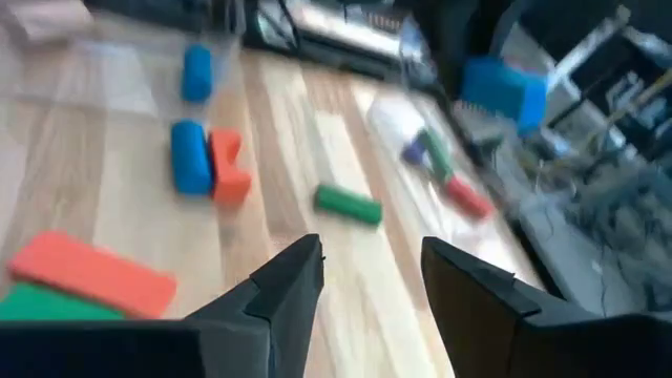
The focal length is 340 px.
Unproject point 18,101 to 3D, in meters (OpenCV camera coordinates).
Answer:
(-0.264, -0.073, 0.275)

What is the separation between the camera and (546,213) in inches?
96.54

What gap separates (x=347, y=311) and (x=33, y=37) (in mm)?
364

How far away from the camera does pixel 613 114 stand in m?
2.865

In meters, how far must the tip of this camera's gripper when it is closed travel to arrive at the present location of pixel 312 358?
0.189

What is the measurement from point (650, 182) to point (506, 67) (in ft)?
10.470

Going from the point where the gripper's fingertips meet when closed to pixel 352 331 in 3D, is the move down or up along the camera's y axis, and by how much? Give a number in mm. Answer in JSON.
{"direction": "down", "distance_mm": 101}

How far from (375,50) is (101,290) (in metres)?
0.537

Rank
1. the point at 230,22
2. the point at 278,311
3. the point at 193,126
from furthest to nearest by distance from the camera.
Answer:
1. the point at 230,22
2. the point at 193,126
3. the point at 278,311

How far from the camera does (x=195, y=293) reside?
0.250 m

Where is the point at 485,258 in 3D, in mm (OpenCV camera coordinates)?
(180, 86, 425)

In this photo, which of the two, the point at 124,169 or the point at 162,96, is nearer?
the point at 124,169

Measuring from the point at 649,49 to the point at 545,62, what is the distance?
141.0 cm

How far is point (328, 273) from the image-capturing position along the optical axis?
0.310 meters

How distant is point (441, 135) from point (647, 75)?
3037mm

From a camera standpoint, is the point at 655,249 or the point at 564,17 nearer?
the point at 655,249

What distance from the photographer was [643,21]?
257.7 centimetres

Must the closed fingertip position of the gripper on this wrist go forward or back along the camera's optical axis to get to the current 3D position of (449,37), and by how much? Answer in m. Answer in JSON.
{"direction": "forward", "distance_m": 0.092}

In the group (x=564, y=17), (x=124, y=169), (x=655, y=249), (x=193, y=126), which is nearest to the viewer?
(x=124, y=169)

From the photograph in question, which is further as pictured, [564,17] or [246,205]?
[564,17]

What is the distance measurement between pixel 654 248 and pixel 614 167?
28.43 inches

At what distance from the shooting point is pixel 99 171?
0.887 ft

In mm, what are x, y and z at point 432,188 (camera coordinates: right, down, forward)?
(122, -2, 460)

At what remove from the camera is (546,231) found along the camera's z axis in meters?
2.301

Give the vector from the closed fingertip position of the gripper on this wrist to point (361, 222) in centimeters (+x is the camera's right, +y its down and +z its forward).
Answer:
(1.1, 1.5, 25.5)

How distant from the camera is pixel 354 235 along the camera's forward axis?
351 millimetres

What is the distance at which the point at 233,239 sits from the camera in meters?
0.288
